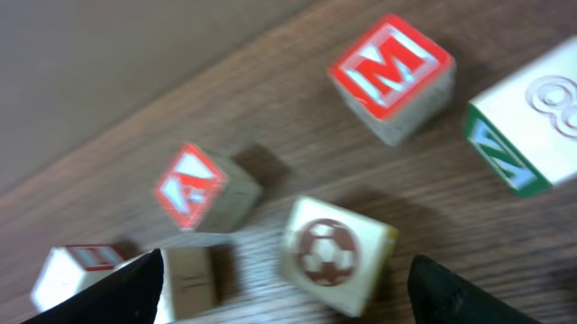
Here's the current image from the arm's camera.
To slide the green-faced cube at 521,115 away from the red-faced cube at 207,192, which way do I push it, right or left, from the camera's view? right
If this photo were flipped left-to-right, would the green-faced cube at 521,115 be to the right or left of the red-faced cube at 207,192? left
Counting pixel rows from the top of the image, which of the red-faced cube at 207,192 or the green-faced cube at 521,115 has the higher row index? the red-faced cube
